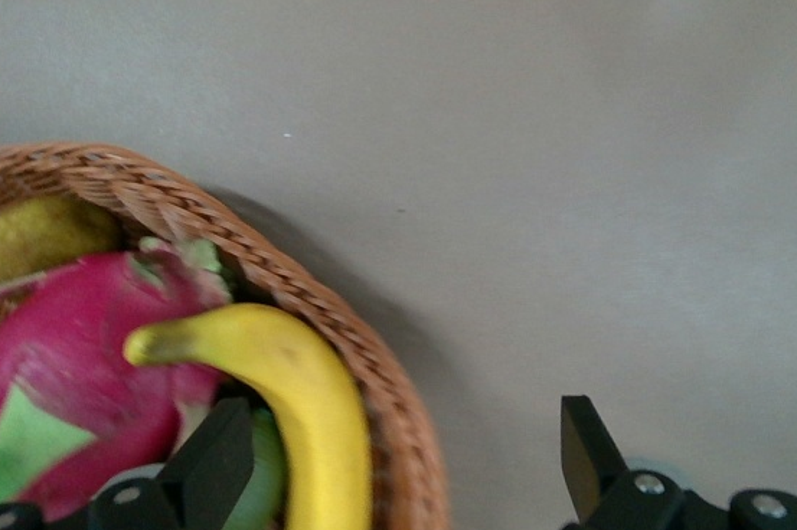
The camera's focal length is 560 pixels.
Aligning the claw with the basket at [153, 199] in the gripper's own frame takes 13.4 cm left and 5.0 cm up.
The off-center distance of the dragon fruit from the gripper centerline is 13.9 cm left.
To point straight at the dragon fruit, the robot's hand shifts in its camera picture down.
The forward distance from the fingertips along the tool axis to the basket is 12.4 cm.
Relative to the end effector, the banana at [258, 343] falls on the left.
